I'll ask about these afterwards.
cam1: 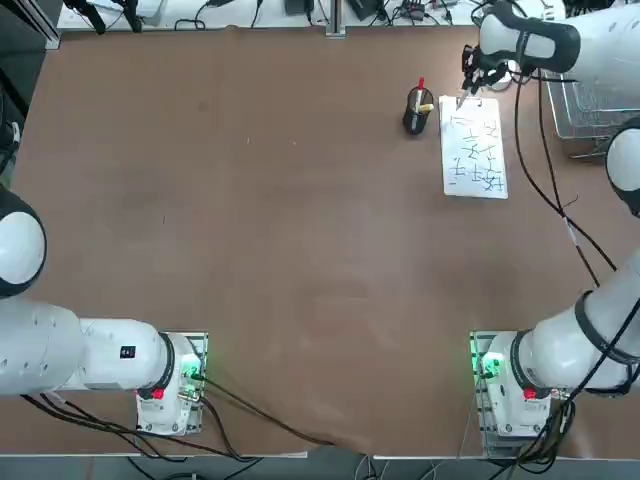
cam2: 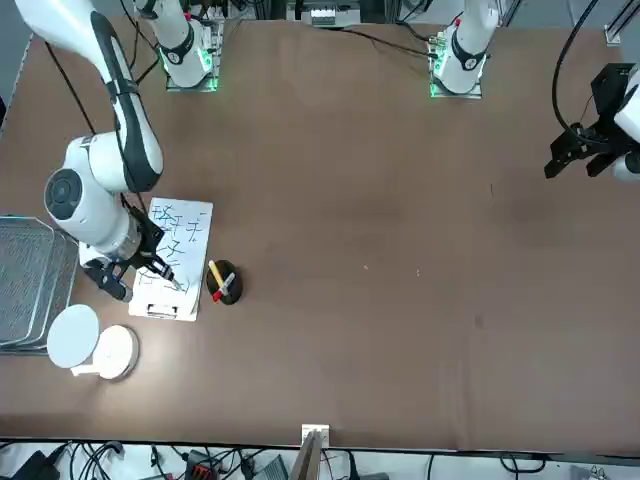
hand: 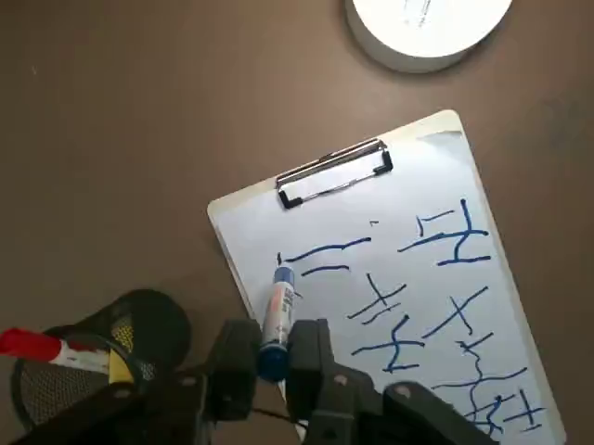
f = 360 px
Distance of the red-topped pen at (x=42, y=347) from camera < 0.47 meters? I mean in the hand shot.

yes

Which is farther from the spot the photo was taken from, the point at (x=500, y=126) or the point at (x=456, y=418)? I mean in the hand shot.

the point at (x=500, y=126)

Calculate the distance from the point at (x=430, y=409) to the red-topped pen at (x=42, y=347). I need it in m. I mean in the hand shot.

0.227 meters

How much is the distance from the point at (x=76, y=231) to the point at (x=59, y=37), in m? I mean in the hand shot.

0.166 meters

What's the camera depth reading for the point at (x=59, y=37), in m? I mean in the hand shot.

0.302 meters

